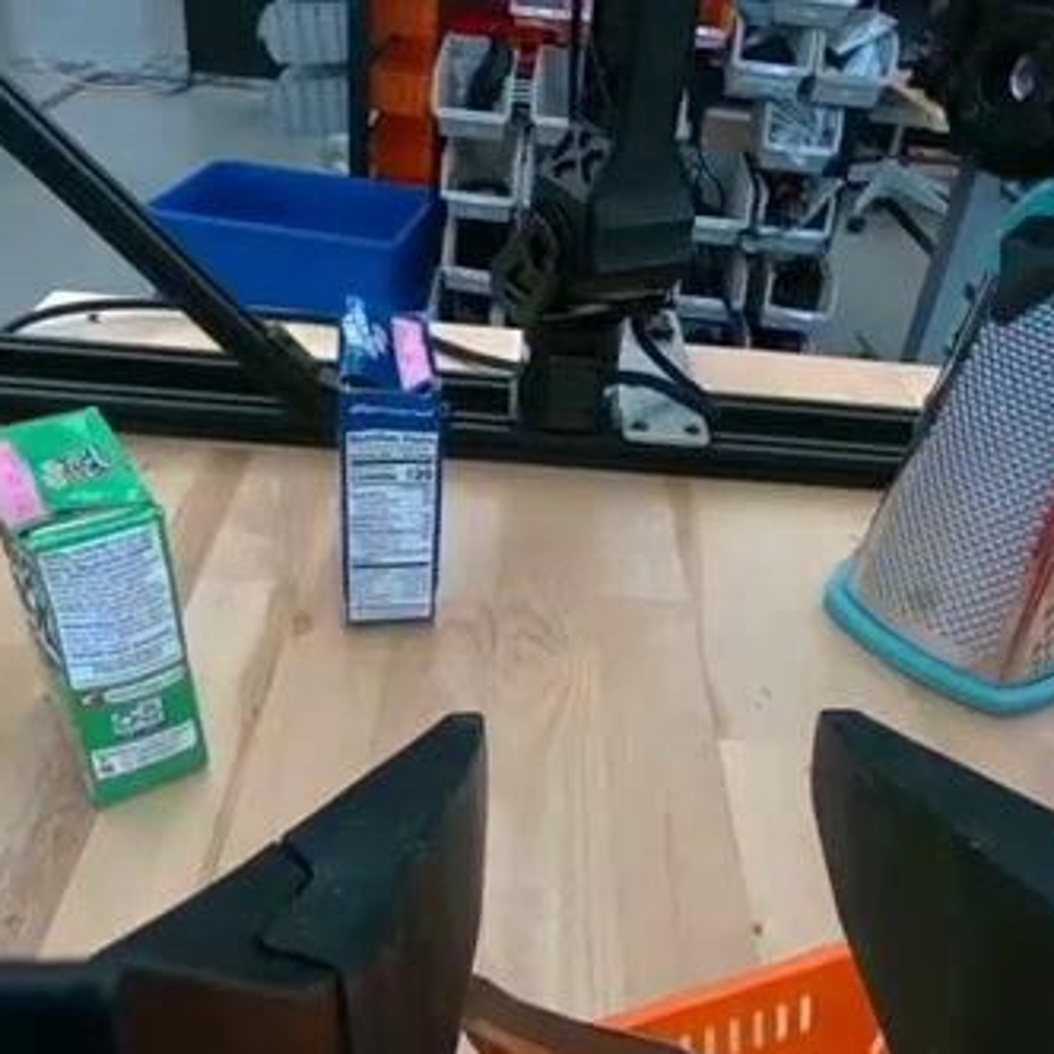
(1) Measure how far the green box seen at (74,506) and the blue box seen at (392,401) are from each other.
Solution: 129 millimetres
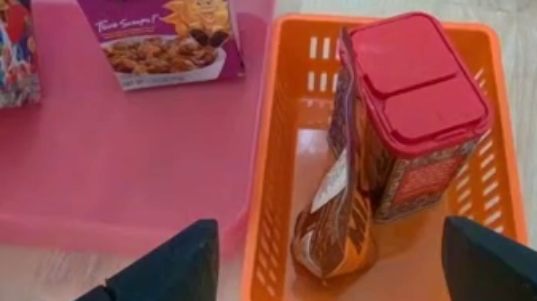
(2) Measure how far the orange tray seen at (394,300) and the red-lidded box seen at (415,89) are from each other.
Solution: 105 millimetres
